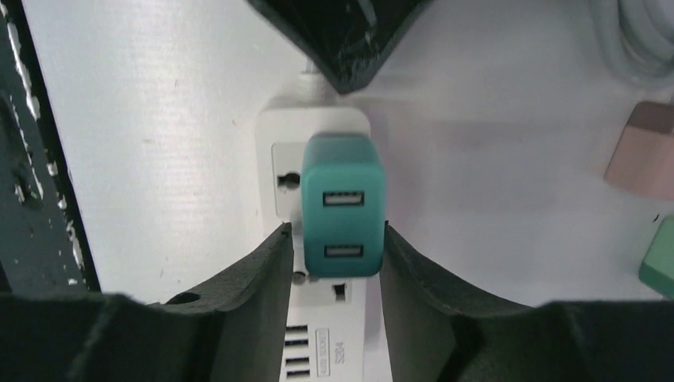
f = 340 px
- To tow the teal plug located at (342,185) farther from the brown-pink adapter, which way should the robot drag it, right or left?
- left
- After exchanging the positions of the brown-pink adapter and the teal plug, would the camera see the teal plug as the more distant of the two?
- yes
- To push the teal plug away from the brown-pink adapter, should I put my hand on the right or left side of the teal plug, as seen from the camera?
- right
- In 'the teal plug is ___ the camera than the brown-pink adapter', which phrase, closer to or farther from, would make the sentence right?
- closer to
